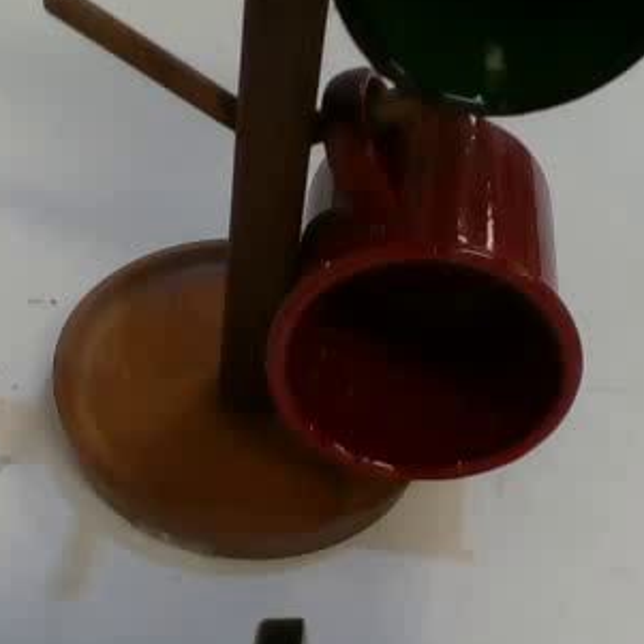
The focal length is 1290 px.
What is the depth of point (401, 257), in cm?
37.9
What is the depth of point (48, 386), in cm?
50.3
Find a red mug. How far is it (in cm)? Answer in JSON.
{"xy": [426, 343], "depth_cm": 48.2}
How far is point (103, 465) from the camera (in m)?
0.458
